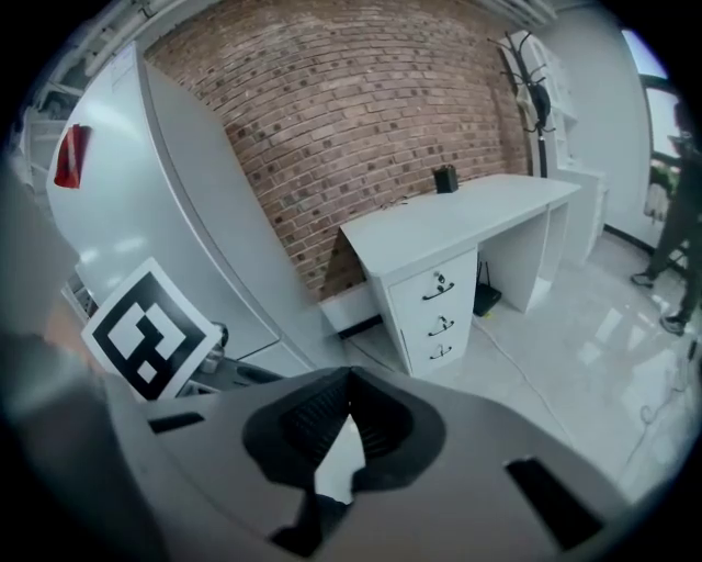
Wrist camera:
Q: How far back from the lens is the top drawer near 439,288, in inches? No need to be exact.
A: 18 inches.
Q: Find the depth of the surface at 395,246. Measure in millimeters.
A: 423 millimeters.
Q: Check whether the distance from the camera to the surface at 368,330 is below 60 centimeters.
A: Nope.
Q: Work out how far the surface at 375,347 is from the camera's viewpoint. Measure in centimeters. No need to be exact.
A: 104 centimeters.
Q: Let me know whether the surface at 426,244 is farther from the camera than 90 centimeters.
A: Nope.
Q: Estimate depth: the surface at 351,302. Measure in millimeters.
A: 1065 millimeters.
